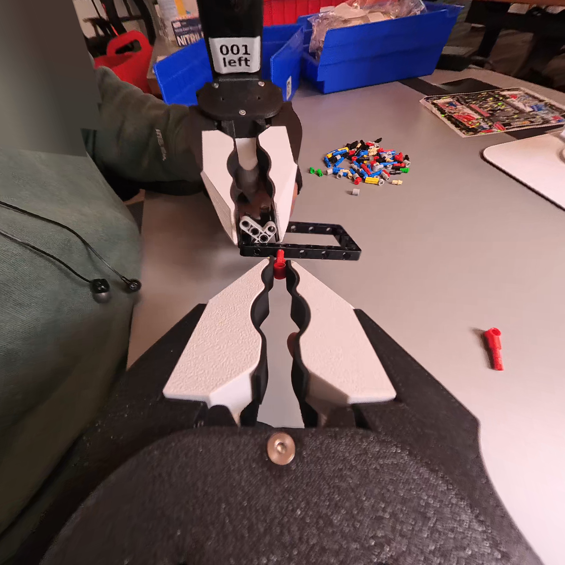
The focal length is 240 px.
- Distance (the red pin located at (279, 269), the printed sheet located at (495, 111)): 54.6 cm
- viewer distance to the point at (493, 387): 16.7 cm
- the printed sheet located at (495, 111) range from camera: 41.4 cm
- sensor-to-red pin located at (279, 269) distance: 14.2 cm
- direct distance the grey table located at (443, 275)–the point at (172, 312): 26.2 cm
